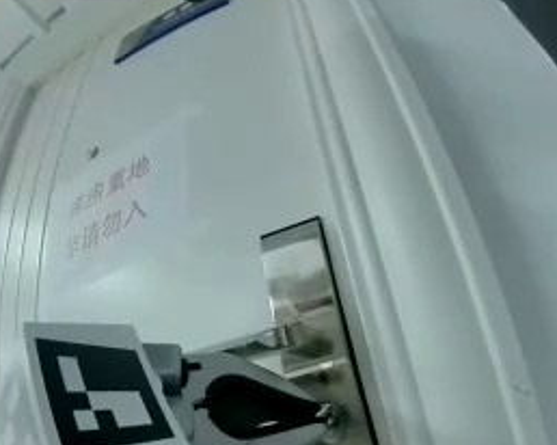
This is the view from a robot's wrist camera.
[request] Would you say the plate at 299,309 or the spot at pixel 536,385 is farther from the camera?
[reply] the plate at 299,309
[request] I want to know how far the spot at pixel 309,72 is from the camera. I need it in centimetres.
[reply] approx. 41.9 cm
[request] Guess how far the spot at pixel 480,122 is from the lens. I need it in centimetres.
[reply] approx. 29.9 cm
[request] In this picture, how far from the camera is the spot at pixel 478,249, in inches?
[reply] approx. 8.4 in
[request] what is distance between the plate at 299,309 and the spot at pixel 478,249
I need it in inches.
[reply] approx. 6.7 in
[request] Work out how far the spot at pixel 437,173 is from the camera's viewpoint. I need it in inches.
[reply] approx. 10.1 in
